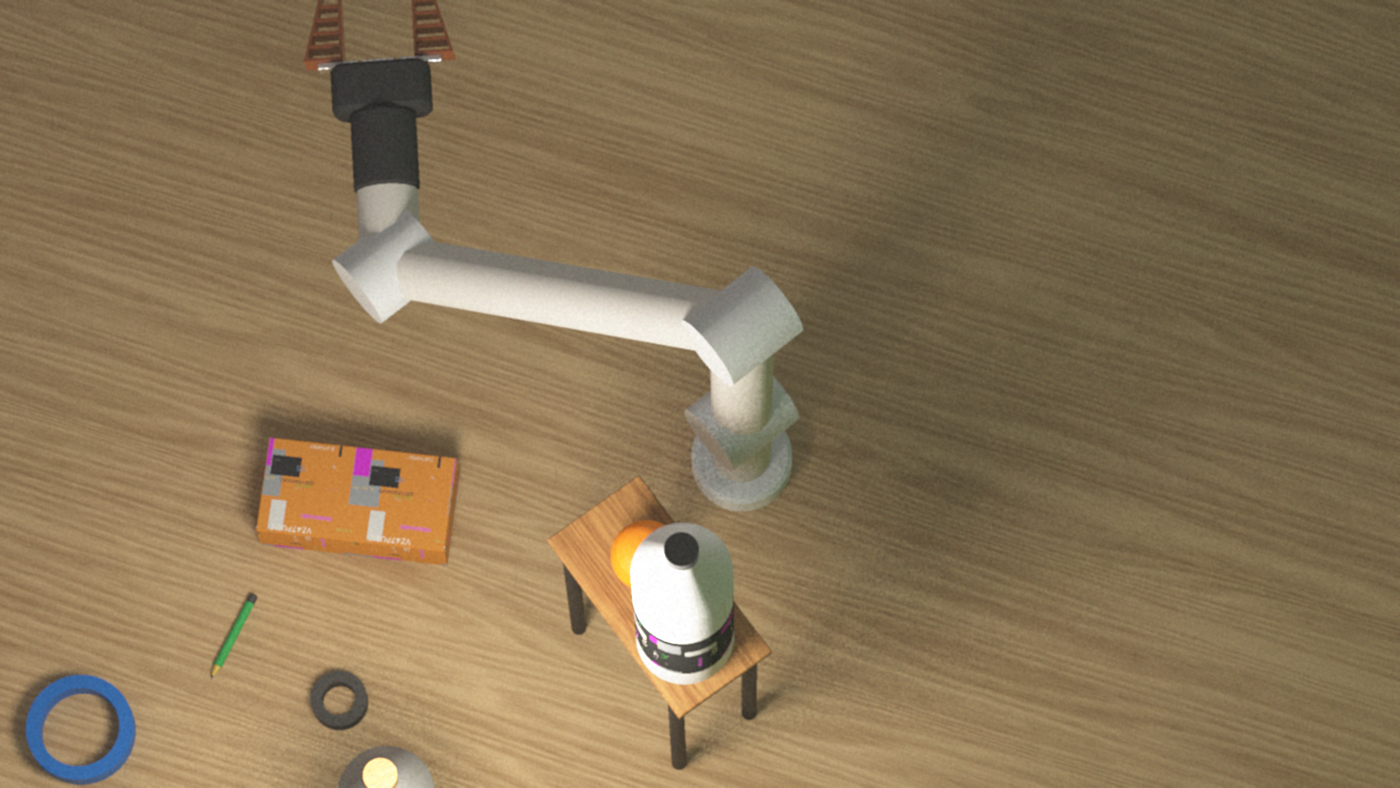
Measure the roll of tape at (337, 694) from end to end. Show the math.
Real size ≈ 5.6 cm
Endpoints: (332, 672), (346, 729)
Apparent size = √((346 - 332)² + (729 - 672)²) = 59 px
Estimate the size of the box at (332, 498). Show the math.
Real size ≈ 18.5 cm
Endpoints: (262, 490), (454, 512)
Apparent size = √((454 - 262)² + (512 - 490)²) = 193 px
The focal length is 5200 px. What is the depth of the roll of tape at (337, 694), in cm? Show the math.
Distance from the camera = focal length × real size / apparent size = 5200 × 5.6 / 59 = 493.6 cm
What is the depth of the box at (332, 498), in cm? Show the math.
Distance from the camera = focal length × real size / apparent size = 5200 × 18.5 / 193 = 498.4 cm
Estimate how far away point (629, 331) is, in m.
4.621
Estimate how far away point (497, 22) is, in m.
5.155
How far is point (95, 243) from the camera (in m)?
5.093
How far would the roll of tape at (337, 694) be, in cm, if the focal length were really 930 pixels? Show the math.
Distance from the camera = focal length × real size / apparent size = 930 × 5.6 / 59 = 88.3 cm
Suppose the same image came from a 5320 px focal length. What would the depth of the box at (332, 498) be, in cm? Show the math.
Distance from the camera = focal length × real size / apparent size = 5320 × 18.5 / 193 = 509.9 cm
